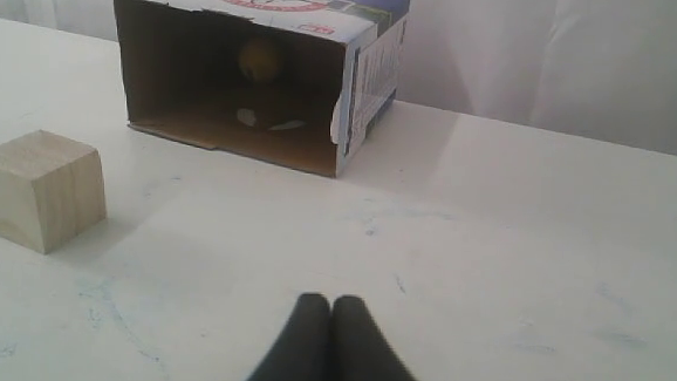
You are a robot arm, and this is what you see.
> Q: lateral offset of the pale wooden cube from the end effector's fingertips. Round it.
left by 0.20 m
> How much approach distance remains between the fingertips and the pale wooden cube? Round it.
0.28 m
